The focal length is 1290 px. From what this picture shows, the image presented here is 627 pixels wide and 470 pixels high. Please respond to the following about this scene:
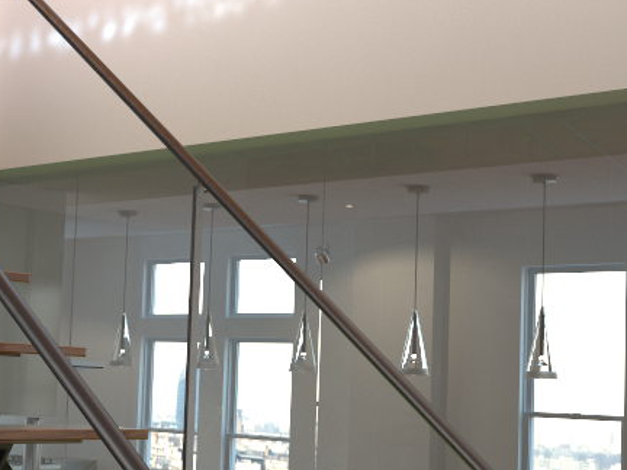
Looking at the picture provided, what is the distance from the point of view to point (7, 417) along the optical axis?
5.08 metres

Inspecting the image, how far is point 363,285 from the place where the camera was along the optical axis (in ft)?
13.5

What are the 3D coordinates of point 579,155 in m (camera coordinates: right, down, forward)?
(0.74, -0.22, 3.71)

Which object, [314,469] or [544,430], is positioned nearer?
[544,430]

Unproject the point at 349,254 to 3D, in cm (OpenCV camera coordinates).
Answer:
(11, 6, 415)

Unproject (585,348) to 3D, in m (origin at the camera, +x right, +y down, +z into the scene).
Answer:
(0.75, 0.32, 3.63)

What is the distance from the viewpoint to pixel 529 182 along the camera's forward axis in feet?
12.5

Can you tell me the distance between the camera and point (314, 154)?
4.28m

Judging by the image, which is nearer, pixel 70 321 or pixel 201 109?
pixel 201 109

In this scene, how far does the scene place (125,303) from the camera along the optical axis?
475 cm

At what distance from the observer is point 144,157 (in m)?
4.69

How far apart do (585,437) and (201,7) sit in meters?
1.96

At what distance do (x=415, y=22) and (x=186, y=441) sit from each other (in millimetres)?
1820

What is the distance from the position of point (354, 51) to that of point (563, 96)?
737mm

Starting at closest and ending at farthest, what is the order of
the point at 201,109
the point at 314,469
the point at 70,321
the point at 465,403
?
the point at 465,403
the point at 314,469
the point at 201,109
the point at 70,321

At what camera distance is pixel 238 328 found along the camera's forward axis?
4399 millimetres

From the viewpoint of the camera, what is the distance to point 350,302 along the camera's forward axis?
4.13m

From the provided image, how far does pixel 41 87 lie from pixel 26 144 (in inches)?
8.9

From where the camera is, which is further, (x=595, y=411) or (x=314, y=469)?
(x=314, y=469)

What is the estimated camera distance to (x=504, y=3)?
3745 millimetres

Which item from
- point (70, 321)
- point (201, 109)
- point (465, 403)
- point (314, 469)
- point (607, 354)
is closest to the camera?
point (607, 354)

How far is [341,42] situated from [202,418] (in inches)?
54.3

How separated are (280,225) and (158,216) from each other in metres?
0.57
